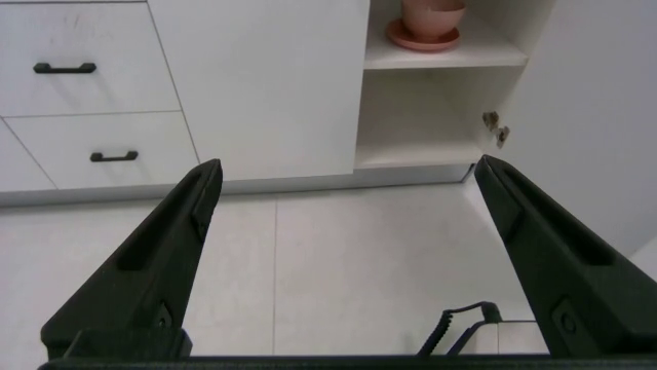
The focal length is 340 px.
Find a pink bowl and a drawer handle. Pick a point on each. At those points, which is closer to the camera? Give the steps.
Pink bowl: pixel (432, 16), depth ≈ 71.9 cm
Drawer handle: pixel (42, 67), depth ≈ 62.0 cm
Compare the depths: 62.0 < 71.9
Answer: drawer handle
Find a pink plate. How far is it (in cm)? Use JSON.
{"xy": [400, 36], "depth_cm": 76.0}
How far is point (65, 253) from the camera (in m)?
0.822
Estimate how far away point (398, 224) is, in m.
0.902
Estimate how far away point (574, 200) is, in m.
0.686
